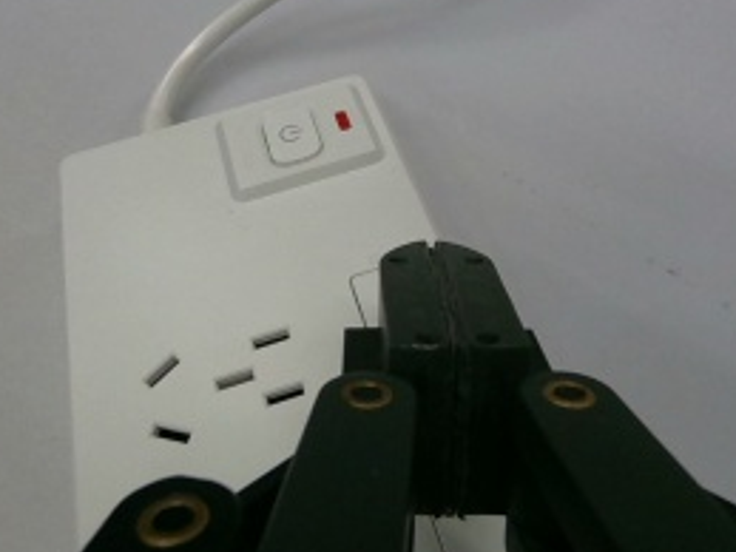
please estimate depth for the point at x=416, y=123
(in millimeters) 187 mm.
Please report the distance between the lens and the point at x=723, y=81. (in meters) 0.18 m.
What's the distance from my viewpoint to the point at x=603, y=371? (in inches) 6 in.
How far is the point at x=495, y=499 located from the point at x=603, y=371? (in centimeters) 8 cm.
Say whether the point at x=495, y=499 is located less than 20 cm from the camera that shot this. Yes.
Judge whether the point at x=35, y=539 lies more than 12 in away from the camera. No.
